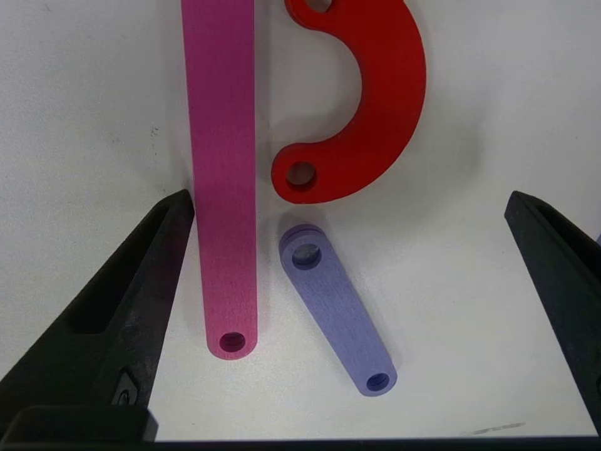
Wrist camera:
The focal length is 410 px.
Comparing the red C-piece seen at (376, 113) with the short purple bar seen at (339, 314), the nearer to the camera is the red C-piece.
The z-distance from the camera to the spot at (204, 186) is 12.0 centimetres.
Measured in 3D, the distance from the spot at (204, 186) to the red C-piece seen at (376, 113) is 5.6 centimetres.
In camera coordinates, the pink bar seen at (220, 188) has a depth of 12.1 centimetres.
